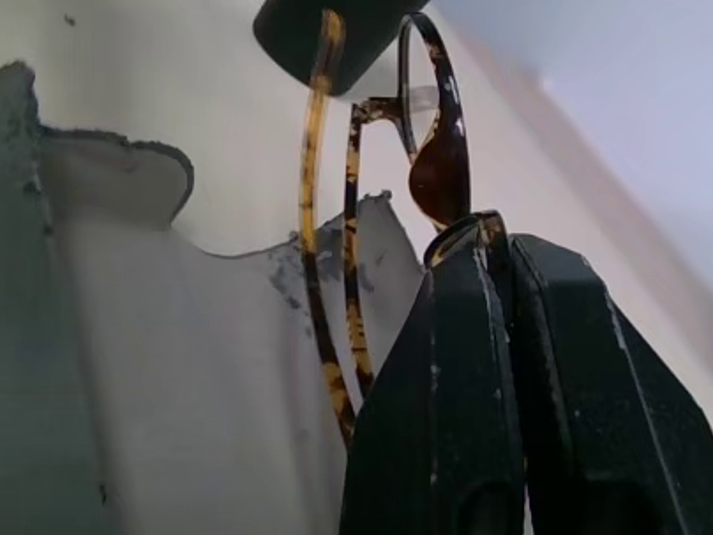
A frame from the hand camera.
From the lens, the point at (532, 361) is about 70 mm away.
The point at (371, 401) appears at a camera distance of 69 mm.
The scene depth at the point at (269, 463) is 146 mm.
The point at (119, 92) has a depth from the camera of 223 mm.
The point at (546, 384) sits 65 mm from the camera.
The Euclidean distance from the point at (475, 292) to the point at (532, 361) measures 10 mm.
The point at (475, 292) lies at roughly 75 mm from the camera.
The point at (581, 401) appears at a camera distance of 62 mm.
